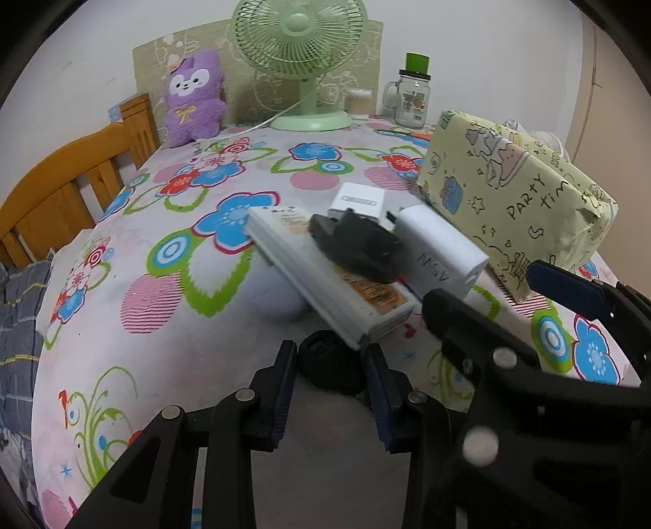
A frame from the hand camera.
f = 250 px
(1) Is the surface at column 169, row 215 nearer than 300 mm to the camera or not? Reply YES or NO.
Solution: YES
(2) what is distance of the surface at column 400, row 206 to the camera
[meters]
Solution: Roughly 0.226 m.
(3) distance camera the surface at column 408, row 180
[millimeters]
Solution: Looks like 265 mm.
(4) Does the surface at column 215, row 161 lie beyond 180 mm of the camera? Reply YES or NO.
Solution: YES
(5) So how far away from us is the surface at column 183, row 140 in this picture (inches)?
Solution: About 15.2 in from the camera.
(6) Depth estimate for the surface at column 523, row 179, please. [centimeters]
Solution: I'd say 11.5 cm.
